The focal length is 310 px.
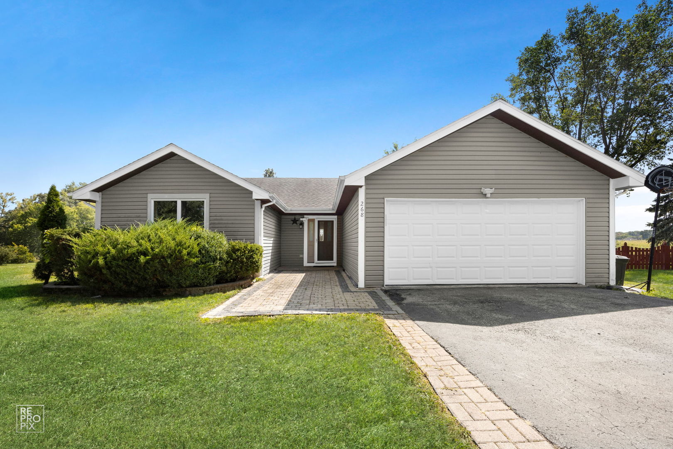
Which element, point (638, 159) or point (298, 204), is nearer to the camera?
point (298, 204)

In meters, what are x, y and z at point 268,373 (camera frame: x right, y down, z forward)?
(-0.66, 1.45, 3.06)

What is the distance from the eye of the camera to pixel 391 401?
2527 millimetres

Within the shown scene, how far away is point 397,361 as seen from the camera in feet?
11.0

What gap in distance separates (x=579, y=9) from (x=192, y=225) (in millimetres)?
23457

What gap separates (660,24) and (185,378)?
25394 millimetres

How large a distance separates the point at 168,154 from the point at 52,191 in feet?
22.1

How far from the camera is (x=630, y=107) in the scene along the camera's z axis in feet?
57.0

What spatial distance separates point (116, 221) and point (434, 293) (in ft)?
32.6

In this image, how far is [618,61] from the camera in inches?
688

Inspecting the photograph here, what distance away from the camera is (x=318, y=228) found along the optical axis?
14.8 meters

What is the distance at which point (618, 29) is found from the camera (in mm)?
17234

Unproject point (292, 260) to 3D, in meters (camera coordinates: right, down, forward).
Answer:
(-2.07, 1.66, 14.74)

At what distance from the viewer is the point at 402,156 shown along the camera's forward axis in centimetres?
795

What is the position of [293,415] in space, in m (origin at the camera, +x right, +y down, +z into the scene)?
(-0.32, 1.43, 2.35)

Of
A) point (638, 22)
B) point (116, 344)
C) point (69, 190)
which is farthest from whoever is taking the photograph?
point (69, 190)

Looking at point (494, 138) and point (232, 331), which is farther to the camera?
point (494, 138)

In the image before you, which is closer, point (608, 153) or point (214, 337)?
point (214, 337)

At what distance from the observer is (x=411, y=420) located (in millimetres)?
2277

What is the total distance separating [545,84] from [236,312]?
24025 millimetres

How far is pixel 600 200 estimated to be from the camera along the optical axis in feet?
27.2

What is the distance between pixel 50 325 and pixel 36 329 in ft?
0.67

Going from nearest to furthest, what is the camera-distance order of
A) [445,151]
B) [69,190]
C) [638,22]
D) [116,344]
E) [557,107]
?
[116,344] → [445,151] → [638,22] → [557,107] → [69,190]
